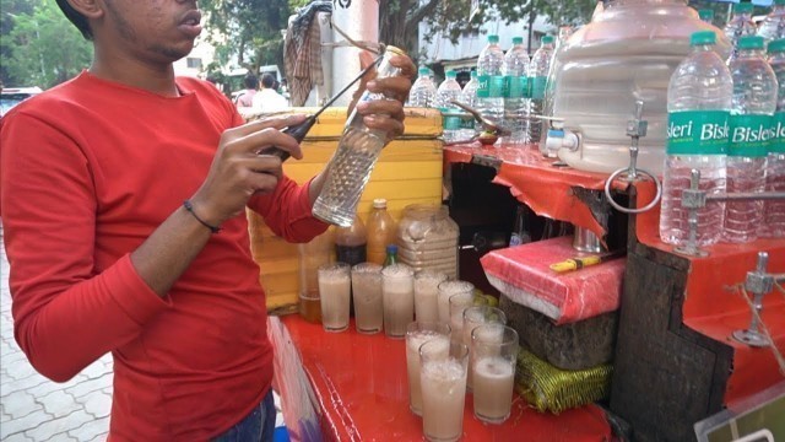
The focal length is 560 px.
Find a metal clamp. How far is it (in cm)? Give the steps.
Position in the image: (633, 168)
Edges: (631, 213), (638, 100)
Apparent span = √((638 - 631)² + (213 - 100)²) = 113 px
Actual span ≈ 13.9 cm
Distance from the camera = focal length × actual span / apparent span = 560 × 13.9 / 113 = 68.9 cm
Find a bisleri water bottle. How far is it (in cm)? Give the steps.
Position in the image: (697, 141)
Edges: (680, 244), (704, 31)
Apparent span = √((704 - 680)² + (244 - 31)²) = 214 px
Actual span ≈ 26.1 cm
Distance from the camera = focal length × actual span / apparent span = 560 × 26.1 / 214 = 68.3 cm
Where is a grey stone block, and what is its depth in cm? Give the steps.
Position in the image: (563, 337)
Edges: (508, 321), (612, 349)
Apparent span = √((612 - 508)² + (349 - 321)²) = 108 px
Actual span ≈ 14.3 cm
Distance from the camera = focal length × actual span / apparent span = 560 × 14.3 / 108 = 74.1 cm
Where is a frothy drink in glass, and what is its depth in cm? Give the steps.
Position in the image: (493, 371)
Edges: (492, 422), (494, 323)
Apparent span = √((494 - 492)² + (422 - 323)²) = 99 px
Actual span ≈ 13.1 cm
Distance from the camera = focal length × actual span / apparent span = 560 × 13.1 / 99 = 74.1 cm
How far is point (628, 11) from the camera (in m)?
0.89
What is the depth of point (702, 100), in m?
0.69
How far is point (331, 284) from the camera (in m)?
0.99
